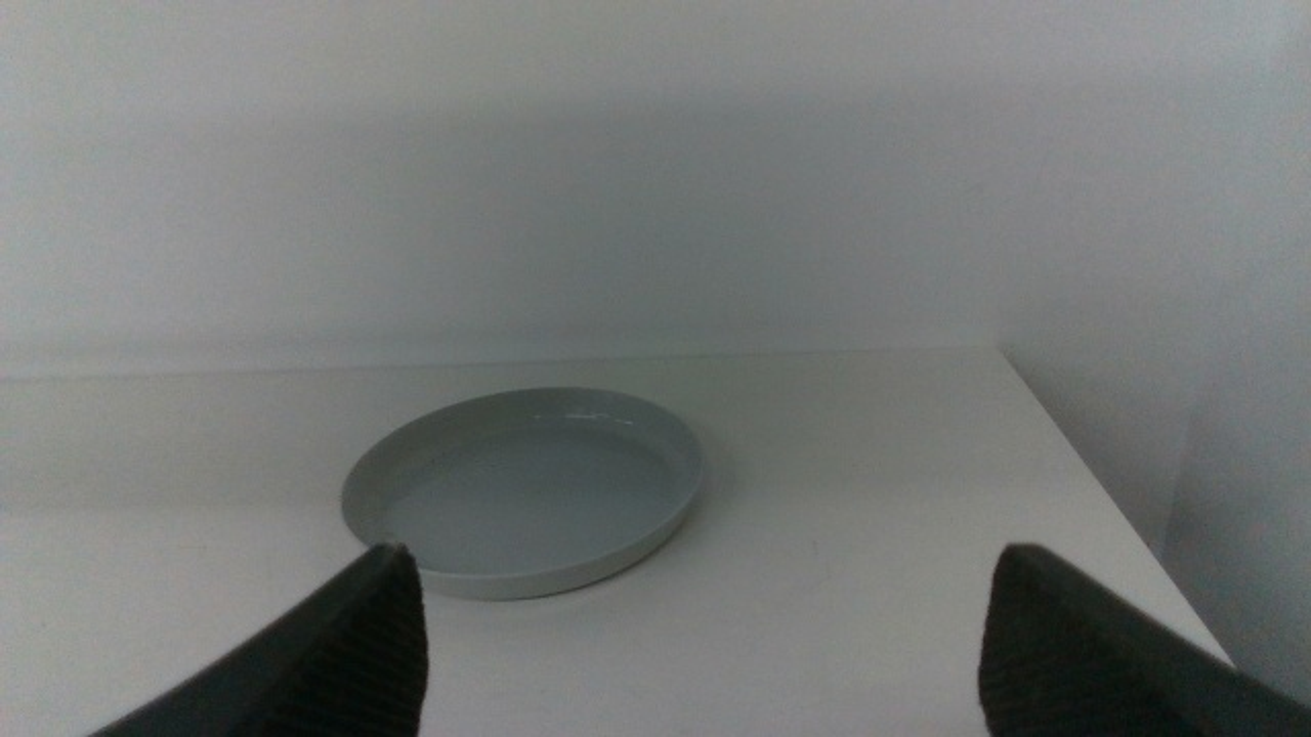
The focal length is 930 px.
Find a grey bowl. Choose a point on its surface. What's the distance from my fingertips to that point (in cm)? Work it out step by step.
Where the fingertips would meet: at (707, 613), depth ~ 11.9 cm
Grey bowl: at (529, 492), depth ~ 49.3 cm
Forward = object depth - fingertip depth = 49.3 - 11.9 = 37.4 cm
Right of the fingertips ~ -7.4 cm
Down from the fingertips ~ 3.6 cm
Straight-line distance = sqrt(forward**2 + right**2 + down**2) = sqrt(37.4**2 + (-7.4)**2 + 3.6**2) = 38.3 cm
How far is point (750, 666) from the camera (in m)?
0.376
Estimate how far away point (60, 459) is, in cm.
55.7
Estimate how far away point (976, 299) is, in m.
0.641
